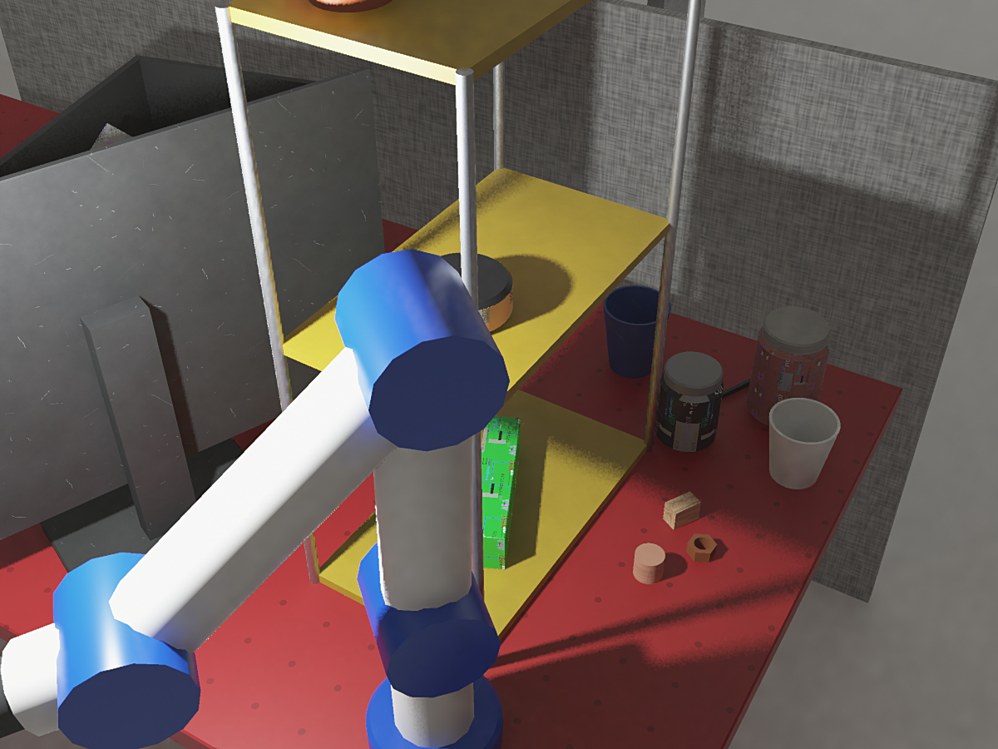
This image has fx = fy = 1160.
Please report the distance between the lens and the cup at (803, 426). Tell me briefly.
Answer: Maybe 126.9 cm.
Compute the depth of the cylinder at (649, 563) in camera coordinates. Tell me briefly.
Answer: 114.0 cm.
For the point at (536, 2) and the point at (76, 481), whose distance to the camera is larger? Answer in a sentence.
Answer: The point at (76, 481) is the farther one.
